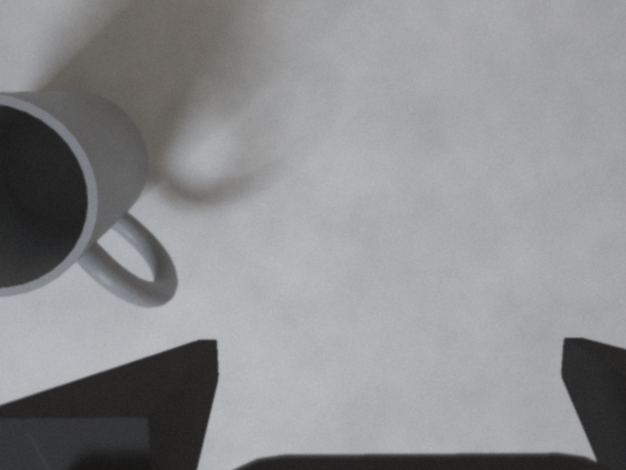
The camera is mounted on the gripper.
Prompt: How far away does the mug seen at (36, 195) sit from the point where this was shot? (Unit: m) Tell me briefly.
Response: About 0.327m.

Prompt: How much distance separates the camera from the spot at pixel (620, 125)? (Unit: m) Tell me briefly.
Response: Looks like 0.345m.

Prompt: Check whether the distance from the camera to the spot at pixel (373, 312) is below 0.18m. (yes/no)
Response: no

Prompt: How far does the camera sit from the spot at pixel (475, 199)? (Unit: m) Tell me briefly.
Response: The camera is 0.347m from the spot at pixel (475, 199).

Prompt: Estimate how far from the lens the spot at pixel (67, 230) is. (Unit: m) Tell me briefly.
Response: It's roughly 0.321m from the lens.

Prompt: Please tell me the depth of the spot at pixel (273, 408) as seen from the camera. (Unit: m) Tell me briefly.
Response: The depth is 0.363m.

